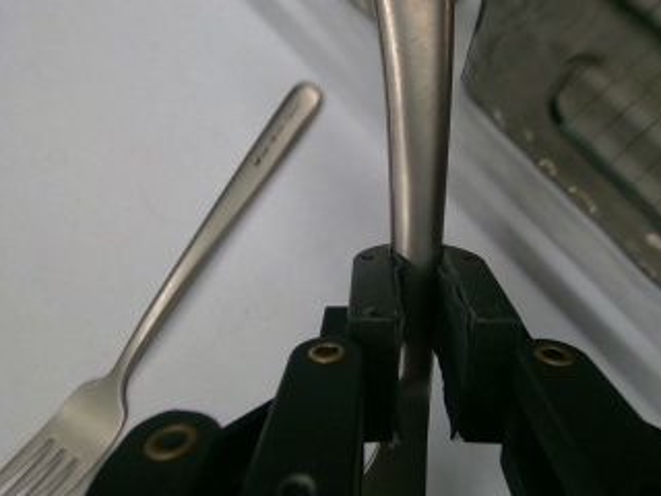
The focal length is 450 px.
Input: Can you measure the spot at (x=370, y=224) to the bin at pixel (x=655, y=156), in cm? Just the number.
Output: 10.2
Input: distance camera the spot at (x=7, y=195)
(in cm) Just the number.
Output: 18.6
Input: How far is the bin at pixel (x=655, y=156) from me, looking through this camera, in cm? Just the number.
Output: 14.5
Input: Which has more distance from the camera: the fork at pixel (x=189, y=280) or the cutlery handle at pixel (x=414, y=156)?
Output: fork
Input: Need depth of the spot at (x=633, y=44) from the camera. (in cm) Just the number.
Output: 15.3
